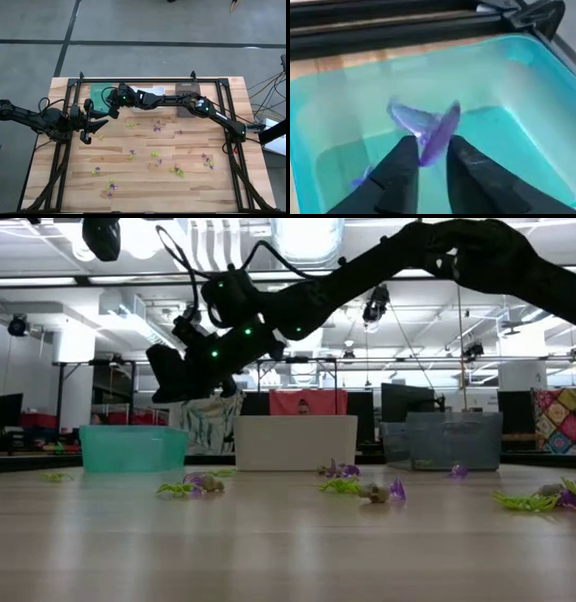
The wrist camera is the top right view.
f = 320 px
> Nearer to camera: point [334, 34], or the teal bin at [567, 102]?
The teal bin at [567, 102] is closer to the camera.
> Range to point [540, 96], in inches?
About 10.0 inches.
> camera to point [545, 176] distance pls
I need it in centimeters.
I'd estimate 24.1 centimeters.
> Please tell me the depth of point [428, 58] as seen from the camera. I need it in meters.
Around 0.222 meters.
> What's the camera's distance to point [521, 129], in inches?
The depth is 10.6 inches.
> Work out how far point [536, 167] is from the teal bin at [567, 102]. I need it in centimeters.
About 5.4 centimeters apart.
